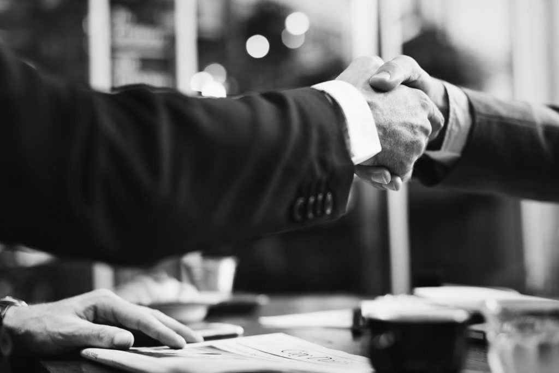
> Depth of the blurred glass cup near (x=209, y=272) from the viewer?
114.8 cm
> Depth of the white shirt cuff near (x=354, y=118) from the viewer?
75.0 cm
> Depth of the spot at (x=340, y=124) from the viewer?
73.2 cm
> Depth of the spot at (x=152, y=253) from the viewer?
65.8 cm
